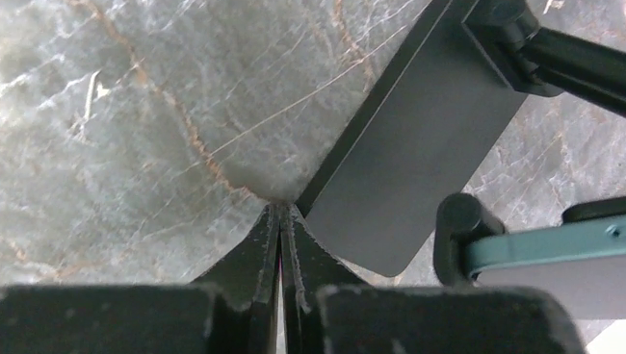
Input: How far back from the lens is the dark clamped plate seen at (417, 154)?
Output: Estimated at 17.4cm.
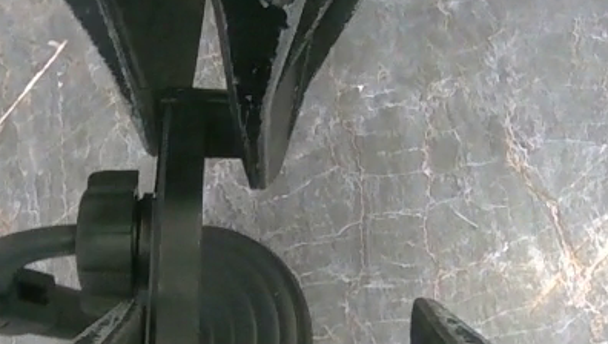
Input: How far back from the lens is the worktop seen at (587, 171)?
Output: Estimated at 29.7cm.
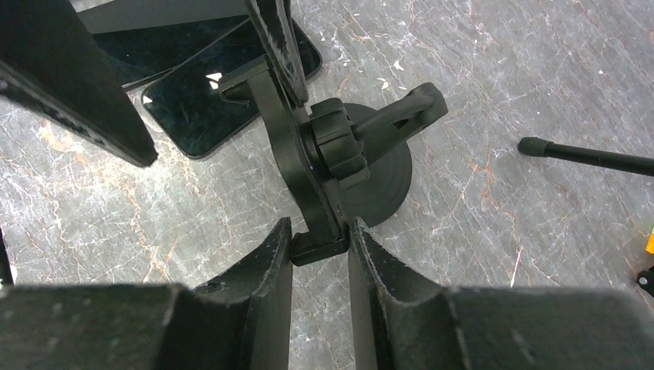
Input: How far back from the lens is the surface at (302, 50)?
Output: Estimated at 29.6cm.
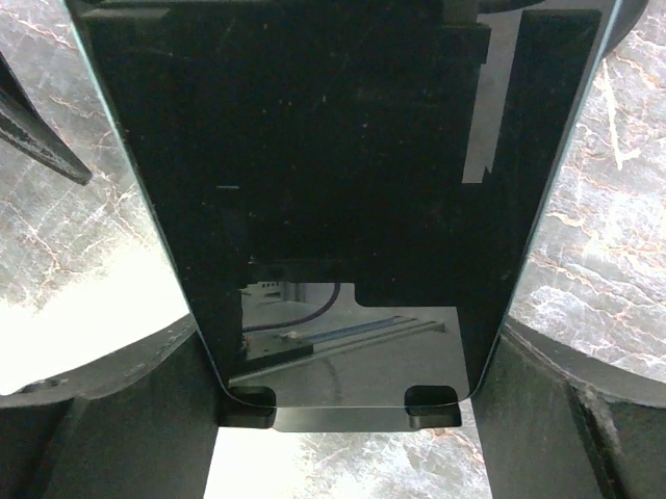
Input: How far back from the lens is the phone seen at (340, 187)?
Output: Estimated at 7.4cm.
